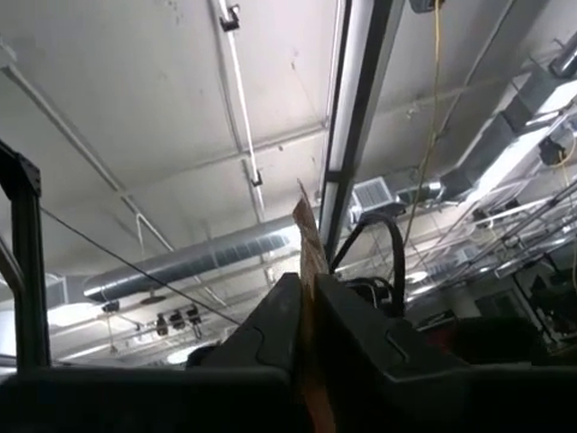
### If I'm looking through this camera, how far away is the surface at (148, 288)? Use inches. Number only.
150.6

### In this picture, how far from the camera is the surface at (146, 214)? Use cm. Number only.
342.3

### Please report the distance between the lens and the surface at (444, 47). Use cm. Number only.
298.9

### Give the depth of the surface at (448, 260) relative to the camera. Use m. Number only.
5.898

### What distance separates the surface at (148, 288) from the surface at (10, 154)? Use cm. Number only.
342.0

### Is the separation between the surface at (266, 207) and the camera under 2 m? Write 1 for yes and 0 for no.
0

